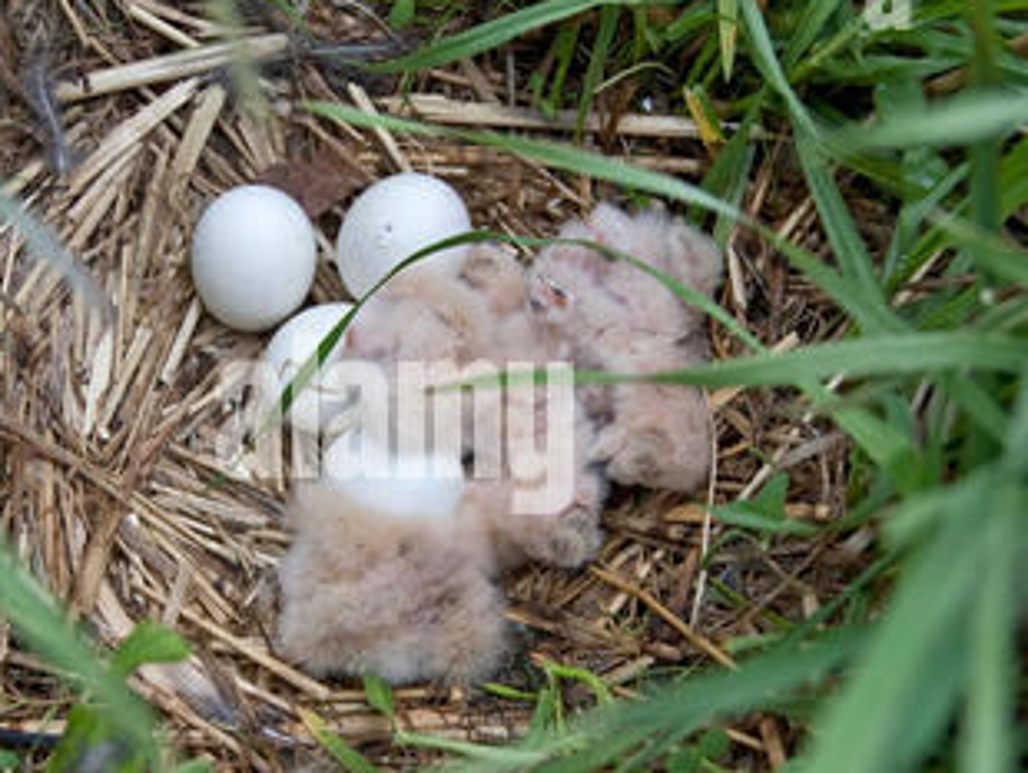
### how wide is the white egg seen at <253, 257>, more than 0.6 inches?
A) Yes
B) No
A) Yes

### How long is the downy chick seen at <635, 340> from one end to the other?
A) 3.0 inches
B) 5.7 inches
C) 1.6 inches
A) 3.0 inches

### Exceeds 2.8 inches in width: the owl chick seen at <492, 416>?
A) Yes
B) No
B) No

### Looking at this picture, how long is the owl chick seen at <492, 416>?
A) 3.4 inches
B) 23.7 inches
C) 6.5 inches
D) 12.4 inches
A) 3.4 inches

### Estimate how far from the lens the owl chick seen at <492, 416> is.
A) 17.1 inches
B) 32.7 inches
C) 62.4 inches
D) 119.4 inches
A) 17.1 inches

